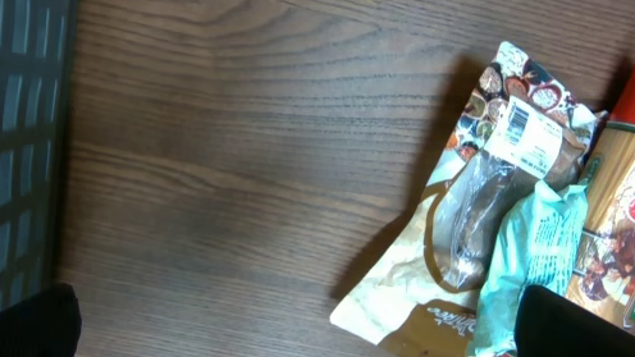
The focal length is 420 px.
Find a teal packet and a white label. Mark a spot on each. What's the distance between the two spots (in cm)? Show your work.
Teal packet: pixel (542, 224), depth ≈ 26.2 cm
White label: pixel (525, 140), depth ≈ 26.8 cm
Difference across the image ≈ 5.4 cm
Depth difference = 26.8 - 26.2 = 0.6 cm
Total distance = sqrt(difference across the image^2 + depth difference^2) = sqrt(5.4^2 + 0.6^2) = 5.4 cm
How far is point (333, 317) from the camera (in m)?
0.302
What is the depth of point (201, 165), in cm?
30.1
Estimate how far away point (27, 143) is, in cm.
23.6
